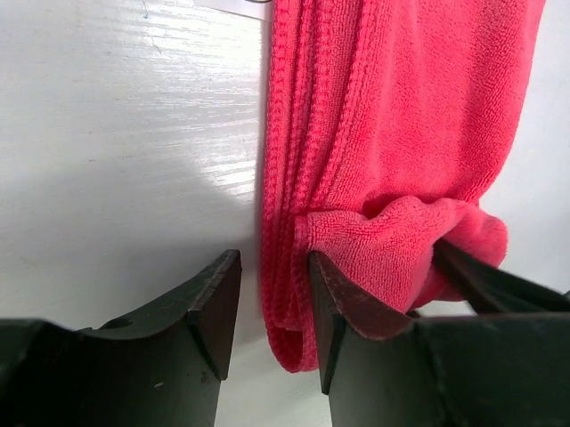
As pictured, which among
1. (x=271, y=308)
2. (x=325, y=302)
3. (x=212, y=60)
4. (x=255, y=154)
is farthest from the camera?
(x=271, y=308)

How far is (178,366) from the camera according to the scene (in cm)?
6.9

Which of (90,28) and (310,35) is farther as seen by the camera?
(310,35)

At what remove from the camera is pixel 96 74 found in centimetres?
10.0

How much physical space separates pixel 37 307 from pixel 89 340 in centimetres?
9.4

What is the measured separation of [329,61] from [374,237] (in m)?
0.074

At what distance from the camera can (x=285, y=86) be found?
0.130m

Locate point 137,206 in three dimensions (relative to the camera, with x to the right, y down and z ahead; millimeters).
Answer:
(-52, -4, 120)

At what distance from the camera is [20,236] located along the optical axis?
10.3cm

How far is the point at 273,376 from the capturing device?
0.642ft

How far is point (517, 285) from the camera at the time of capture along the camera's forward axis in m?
0.172

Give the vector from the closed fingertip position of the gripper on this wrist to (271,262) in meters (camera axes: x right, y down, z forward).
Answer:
(-0.001, 0.003, 0.006)

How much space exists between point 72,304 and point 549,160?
369 mm

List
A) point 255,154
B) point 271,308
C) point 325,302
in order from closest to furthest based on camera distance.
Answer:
point 325,302
point 255,154
point 271,308

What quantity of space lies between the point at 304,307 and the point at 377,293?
0.116ft

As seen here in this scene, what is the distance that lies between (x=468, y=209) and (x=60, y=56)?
189 millimetres

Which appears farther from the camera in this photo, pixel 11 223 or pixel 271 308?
pixel 271 308

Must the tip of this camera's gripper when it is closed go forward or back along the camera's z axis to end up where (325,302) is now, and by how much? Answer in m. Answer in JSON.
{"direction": "back", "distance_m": 0.055}

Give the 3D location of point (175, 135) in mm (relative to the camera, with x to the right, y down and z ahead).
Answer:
(-38, -28, 119)

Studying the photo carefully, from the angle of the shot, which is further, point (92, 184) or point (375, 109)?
point (375, 109)

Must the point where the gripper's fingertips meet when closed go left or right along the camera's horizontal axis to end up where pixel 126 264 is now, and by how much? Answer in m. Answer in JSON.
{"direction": "left", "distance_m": 0.052}

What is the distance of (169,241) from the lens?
0.431 ft

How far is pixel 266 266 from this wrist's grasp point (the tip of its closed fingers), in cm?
0.8

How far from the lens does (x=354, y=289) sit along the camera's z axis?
0.321 feet

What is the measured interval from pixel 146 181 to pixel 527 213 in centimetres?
34.1

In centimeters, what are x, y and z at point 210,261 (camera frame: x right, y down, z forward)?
(-3.2, 1.8, 14.5)

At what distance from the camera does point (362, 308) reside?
84 millimetres
